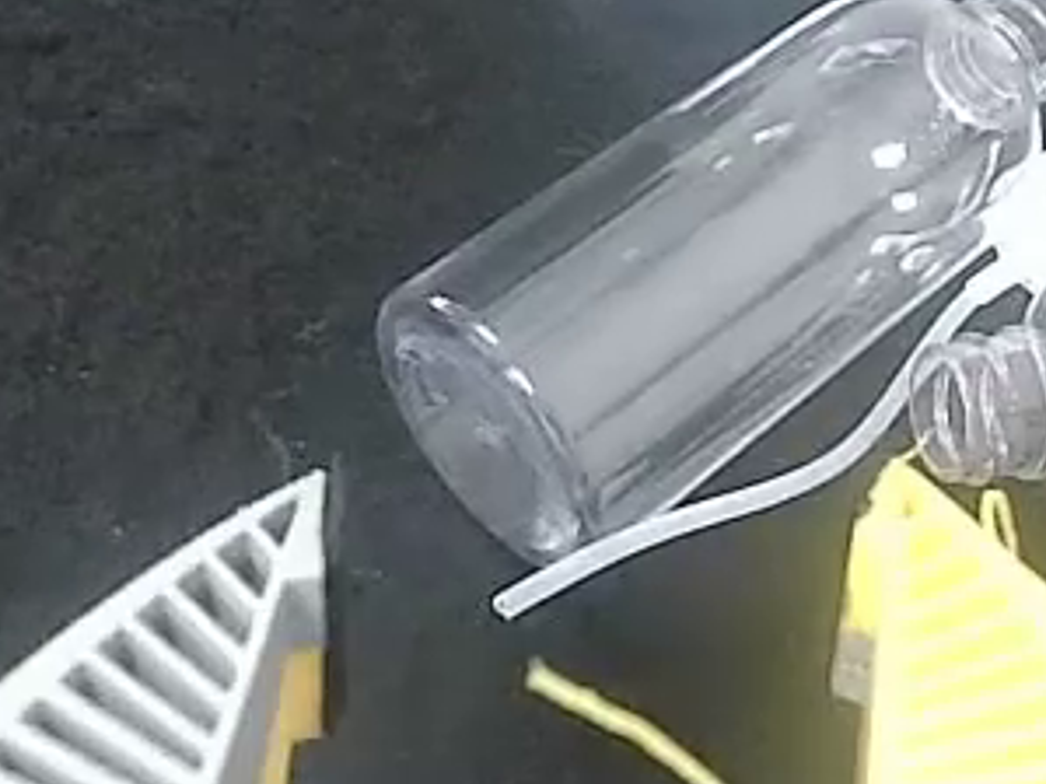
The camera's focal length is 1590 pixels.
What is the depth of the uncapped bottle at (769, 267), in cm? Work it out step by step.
Actual size: about 4.1 cm
Edges: (666, 111), (838, 371)
Size in the image = sqrt((838 - 666)^2 + (371 - 111)^2) = 312 px
Distance from the camera = focal length * actual size / size in the image = 1590 * 4.1 / 312 = 20.9 cm
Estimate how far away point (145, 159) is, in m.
0.235
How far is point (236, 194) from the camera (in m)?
0.234
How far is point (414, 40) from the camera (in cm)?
25.2
